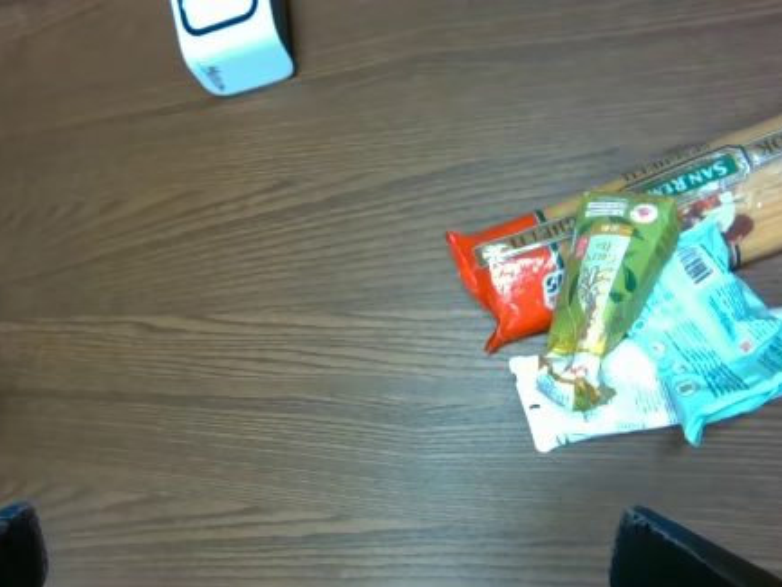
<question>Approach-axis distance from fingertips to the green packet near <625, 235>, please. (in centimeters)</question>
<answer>26 cm</answer>
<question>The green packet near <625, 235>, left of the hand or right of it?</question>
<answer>Right</answer>
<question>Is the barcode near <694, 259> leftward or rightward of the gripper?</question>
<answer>Right</answer>
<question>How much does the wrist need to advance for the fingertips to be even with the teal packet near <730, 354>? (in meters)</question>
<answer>0.23 m</answer>
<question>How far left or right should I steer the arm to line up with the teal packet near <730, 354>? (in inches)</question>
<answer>Right 9 in</answer>
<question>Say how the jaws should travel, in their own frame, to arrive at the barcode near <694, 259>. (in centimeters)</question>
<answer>Right 22 cm, then down 4 cm, then forward 27 cm</answer>
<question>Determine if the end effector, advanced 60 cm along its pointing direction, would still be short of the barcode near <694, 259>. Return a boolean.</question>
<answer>False</answer>
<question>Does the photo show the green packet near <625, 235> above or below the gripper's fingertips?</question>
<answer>Above</answer>
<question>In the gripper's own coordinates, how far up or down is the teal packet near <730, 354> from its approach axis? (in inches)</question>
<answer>Down 3 in</answer>
